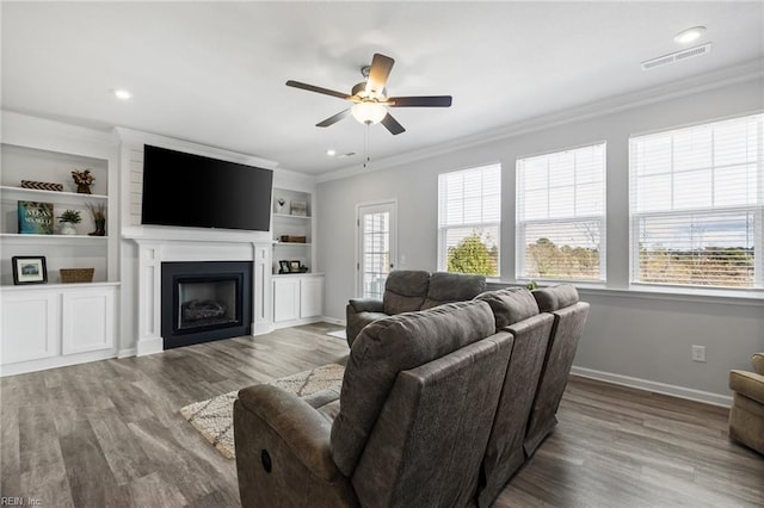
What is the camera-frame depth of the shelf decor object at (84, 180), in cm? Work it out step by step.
Edge pixels: (85, 169), (85, 194)
Physical span across the line of sight ≈ 29.9 cm
Apparent span = 194 - 169 = 25 px
Focal length ≈ 360 px
Distance = focal length · physical span / apparent span = 360 · 29.9 / 25 = 430.6 cm
